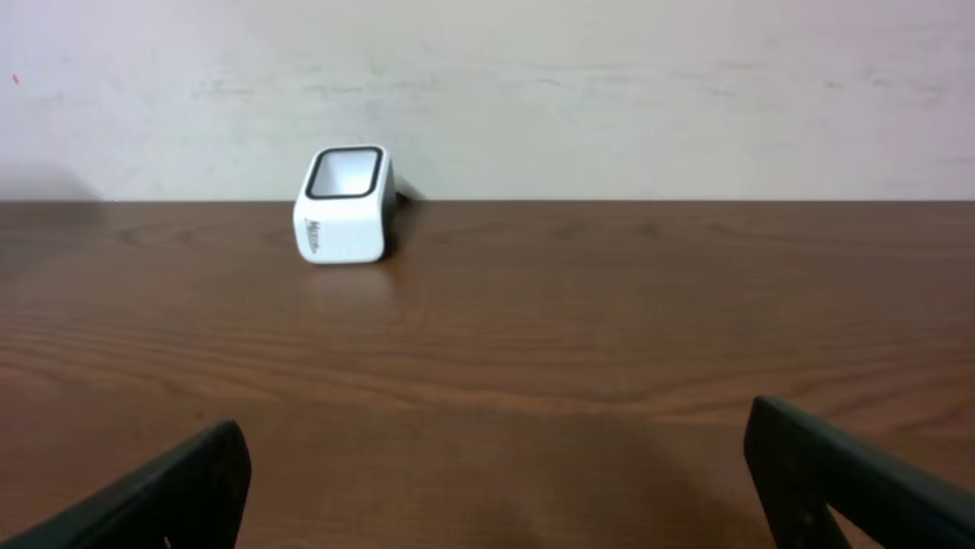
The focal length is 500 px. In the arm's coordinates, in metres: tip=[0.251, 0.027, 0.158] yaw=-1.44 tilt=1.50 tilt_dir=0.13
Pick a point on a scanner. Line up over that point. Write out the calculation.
Scanner: at (346, 205)
Spot straight below the gripper: below the image
Offset right in the image ≈ -0.136 m
Offset up in the image ≈ 0.379 m
Image right, in the arm's axes = (cos(yaw), sin(yaw)) = (cos(-1.44), sin(-1.44)) = (0.130, -0.991)
Image up, in the arm's axes = (-sin(yaw), cos(yaw)) = (0.991, 0.130)
Move = offset right × image right + offset up × image up = -0.136 × (0.130, -0.991) + 0.379 × (0.991, 0.130) = (0.358, 0.184) m
Goal = tip + move = (0.251, 0.027) + (0.358, 0.184) = (0.609, 0.211) m
Length of the move = √(0.358² + 0.184²) = 0.403 m
Lined up to begin with (within 0.02 m)? 0.403 ≥ 0.02, so no
